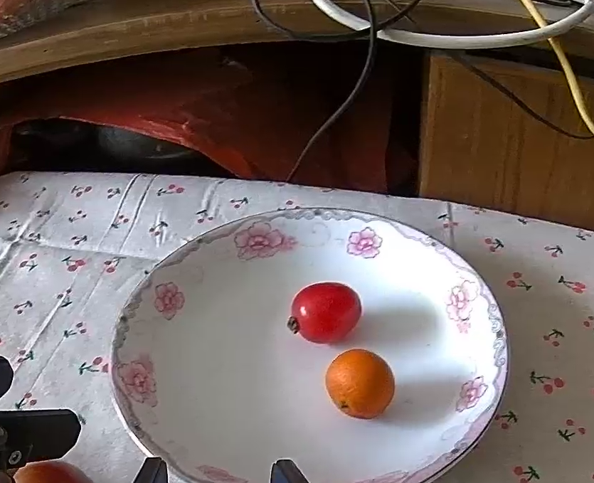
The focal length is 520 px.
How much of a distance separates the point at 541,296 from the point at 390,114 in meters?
0.25

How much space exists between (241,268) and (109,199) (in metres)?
0.14

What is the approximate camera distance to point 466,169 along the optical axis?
0.34 m

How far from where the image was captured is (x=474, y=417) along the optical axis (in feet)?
0.64

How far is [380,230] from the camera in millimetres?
295

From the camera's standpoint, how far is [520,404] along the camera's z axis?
9.09 inches

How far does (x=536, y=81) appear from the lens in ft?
0.94

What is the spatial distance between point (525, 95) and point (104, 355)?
11.38 inches

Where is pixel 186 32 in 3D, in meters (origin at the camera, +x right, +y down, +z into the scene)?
(-0.063, -0.130, 0.301)

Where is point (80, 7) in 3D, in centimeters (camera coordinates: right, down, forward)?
(-16.0, -19.3, 36.4)

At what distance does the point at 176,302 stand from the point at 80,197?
0.546 feet

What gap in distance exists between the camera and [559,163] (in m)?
0.31

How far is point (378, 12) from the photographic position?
28.3 centimetres

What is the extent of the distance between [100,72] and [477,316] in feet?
1.27

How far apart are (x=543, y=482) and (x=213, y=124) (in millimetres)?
325

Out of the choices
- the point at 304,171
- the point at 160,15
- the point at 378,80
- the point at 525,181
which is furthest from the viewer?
the point at 378,80

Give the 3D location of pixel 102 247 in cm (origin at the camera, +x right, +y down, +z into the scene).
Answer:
(-13.0, 0.1, 34.1)

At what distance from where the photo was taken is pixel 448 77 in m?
0.30

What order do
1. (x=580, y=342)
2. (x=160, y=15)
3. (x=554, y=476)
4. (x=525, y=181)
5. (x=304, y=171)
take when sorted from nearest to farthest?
(x=554, y=476), (x=580, y=342), (x=160, y=15), (x=525, y=181), (x=304, y=171)

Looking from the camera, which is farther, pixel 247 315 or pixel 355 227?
pixel 355 227

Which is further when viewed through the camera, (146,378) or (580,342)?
(580,342)

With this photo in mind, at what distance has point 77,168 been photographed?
0.45m

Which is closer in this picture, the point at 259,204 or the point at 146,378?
the point at 146,378
